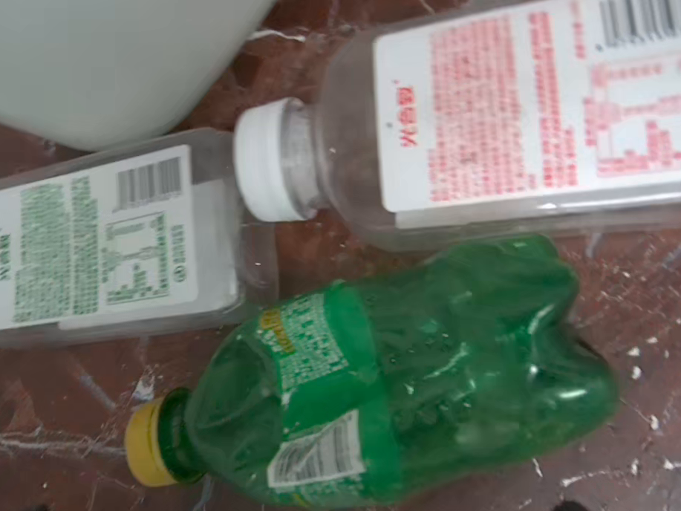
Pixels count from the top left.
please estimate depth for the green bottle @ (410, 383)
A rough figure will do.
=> Maybe 0.14 m.
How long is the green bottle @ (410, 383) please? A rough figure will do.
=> Roughly 0.15 m.
